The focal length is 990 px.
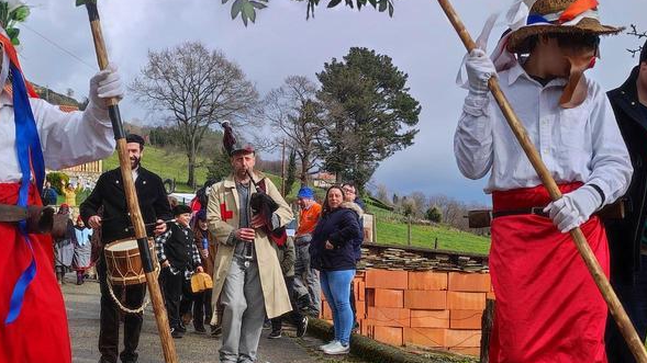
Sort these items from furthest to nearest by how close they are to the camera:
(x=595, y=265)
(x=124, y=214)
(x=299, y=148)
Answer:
(x=299, y=148) → (x=124, y=214) → (x=595, y=265)

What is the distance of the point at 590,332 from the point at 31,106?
8.37 ft

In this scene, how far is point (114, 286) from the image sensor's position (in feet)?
27.4

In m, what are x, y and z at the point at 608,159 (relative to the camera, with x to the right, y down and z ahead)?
(1.18, -0.09, 4.22)

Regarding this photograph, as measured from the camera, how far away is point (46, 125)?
14.6 ft

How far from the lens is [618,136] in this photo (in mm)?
4308

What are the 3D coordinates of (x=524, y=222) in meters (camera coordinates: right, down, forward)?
(0.81, 0.17, 4.11)

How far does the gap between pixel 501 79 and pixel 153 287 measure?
1779 millimetres

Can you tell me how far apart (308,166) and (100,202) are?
48.2 metres

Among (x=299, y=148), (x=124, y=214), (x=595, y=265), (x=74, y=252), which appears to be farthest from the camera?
(x=299, y=148)

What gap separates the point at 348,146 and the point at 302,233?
4449cm

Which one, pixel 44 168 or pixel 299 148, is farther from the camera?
pixel 299 148

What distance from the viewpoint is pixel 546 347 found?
3.87 m

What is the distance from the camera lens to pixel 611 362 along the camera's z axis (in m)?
4.58

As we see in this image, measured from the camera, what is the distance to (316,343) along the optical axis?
12895mm

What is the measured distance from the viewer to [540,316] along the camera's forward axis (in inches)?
155

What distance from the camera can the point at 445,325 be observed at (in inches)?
702

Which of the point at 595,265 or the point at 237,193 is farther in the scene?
the point at 237,193

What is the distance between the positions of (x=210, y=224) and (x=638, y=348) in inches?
227

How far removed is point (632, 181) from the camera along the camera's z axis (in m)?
4.56

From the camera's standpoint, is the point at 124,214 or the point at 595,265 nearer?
the point at 595,265

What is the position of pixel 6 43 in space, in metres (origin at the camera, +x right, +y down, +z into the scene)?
(-1.42, -0.62, 4.34)

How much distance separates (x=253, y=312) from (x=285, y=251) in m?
2.81
